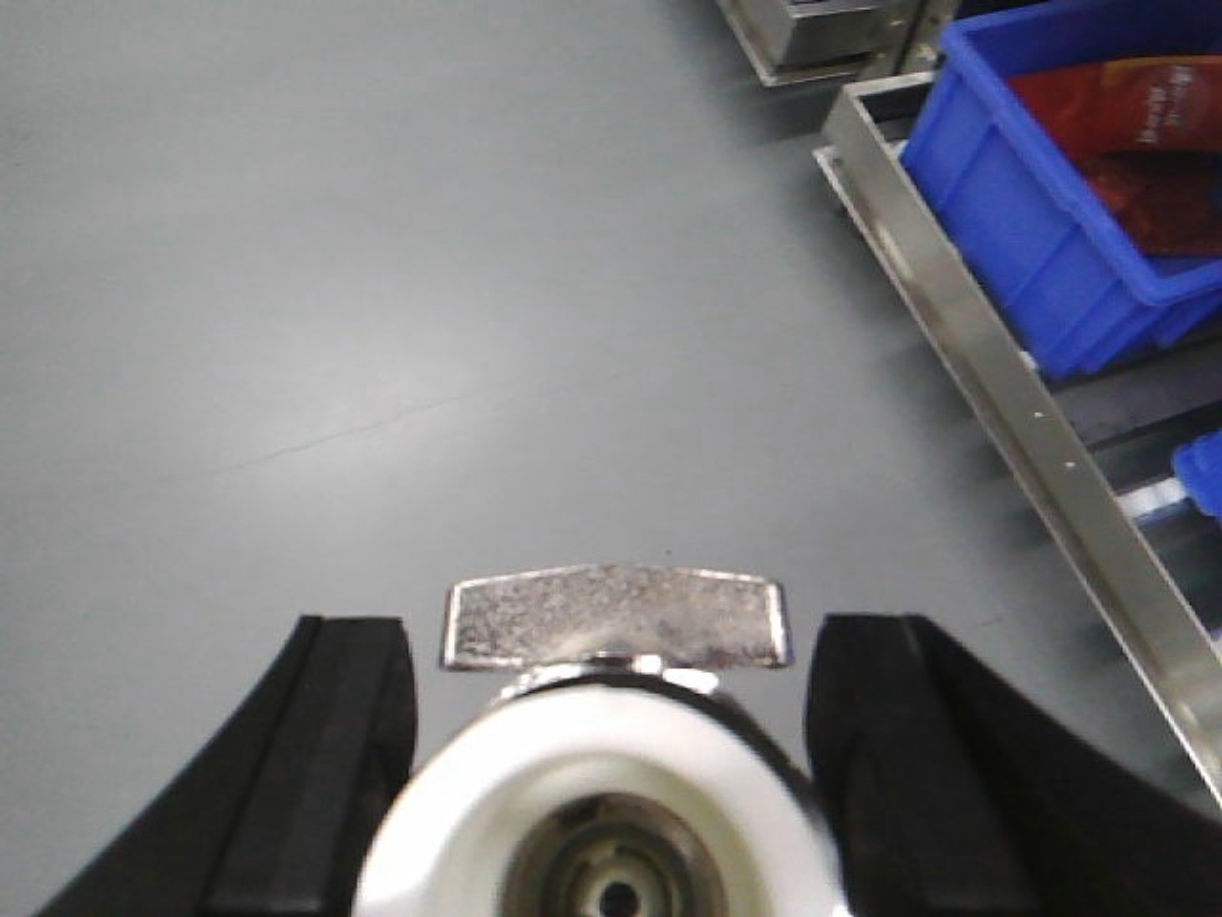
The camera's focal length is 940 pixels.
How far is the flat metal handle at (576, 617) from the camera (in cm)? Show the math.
Physical size ~ 5.2 cm
Endpoints: (445, 619), (785, 615)
Apparent size = sqrt((785 - 445)**2 + (619 - 615)**2) = 340 px
Depth = focal length * physical size / apparent size = 940 * 5.2 / 340 = 14.4 cm
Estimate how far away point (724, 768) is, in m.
0.104
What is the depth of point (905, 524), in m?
1.295
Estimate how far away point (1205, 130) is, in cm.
126.8
